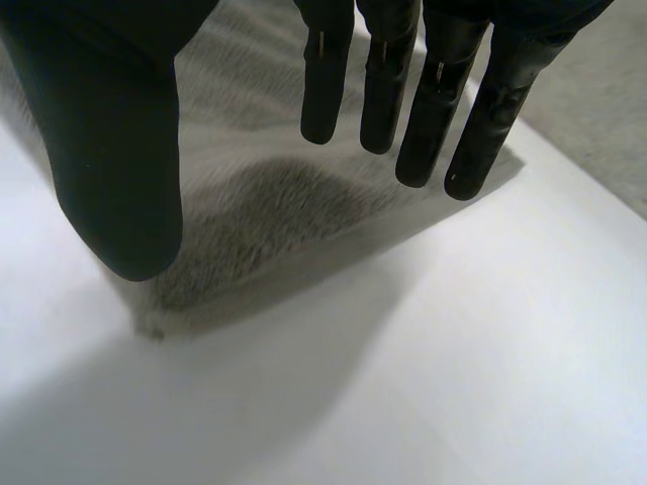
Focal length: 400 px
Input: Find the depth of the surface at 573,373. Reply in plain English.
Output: The distance between the lens and the surface at 573,373 is 22.4 centimeters.
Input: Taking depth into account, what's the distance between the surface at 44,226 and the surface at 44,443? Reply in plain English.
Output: The distance separating the surface at 44,226 and the surface at 44,443 is roughly 7.5 centimeters.
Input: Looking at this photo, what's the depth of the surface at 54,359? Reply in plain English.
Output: The distance between the lens and the surface at 54,359 is 12.1 centimeters.
